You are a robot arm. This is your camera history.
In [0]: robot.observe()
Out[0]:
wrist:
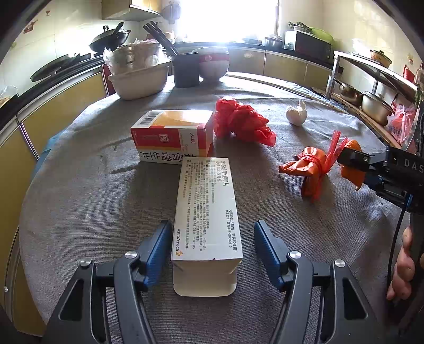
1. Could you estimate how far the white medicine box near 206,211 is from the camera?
~11.5 cm
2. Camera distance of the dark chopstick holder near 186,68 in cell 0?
~36.7 cm
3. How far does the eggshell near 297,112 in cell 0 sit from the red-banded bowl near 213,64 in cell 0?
~30.8 cm
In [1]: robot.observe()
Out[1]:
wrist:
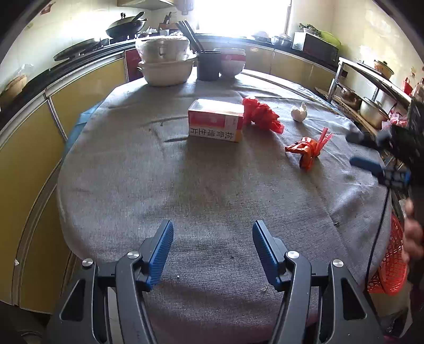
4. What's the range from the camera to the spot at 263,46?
~105.8 cm
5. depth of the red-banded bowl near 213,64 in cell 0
~38.5 cm
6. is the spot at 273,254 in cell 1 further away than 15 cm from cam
No
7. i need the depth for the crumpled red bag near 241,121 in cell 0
~18.6 cm
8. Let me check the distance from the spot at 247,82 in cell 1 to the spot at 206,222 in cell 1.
~51.2 cm
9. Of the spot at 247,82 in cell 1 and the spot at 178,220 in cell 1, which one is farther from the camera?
The spot at 247,82 in cell 1
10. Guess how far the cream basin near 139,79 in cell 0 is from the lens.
~31.3 cm
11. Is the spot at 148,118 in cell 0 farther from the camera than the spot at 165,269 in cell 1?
Yes
